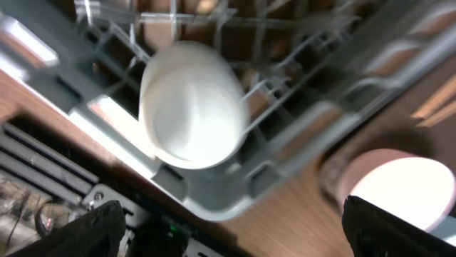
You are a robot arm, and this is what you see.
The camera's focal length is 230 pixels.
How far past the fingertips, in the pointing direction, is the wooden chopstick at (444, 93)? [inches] 7.3 inches
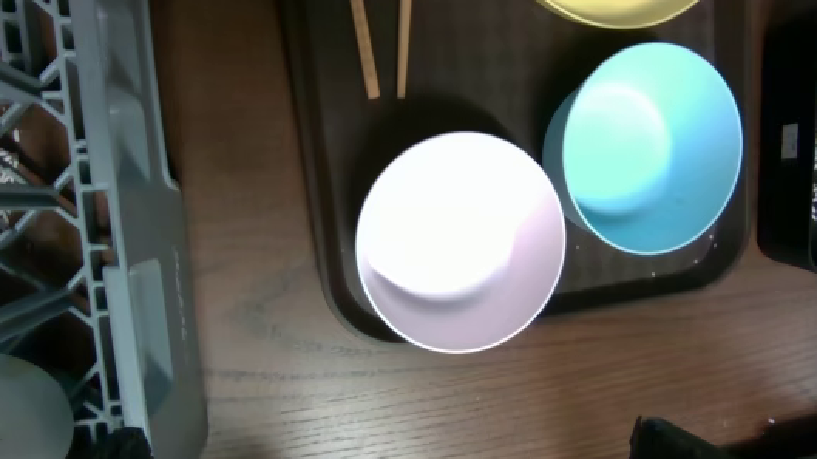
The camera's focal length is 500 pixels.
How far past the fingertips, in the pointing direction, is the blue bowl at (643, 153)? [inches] 10.4 inches
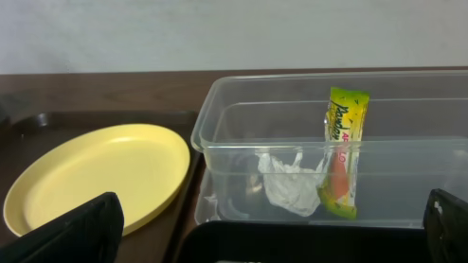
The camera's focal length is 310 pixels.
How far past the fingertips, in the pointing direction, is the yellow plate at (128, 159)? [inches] 9.7 inches
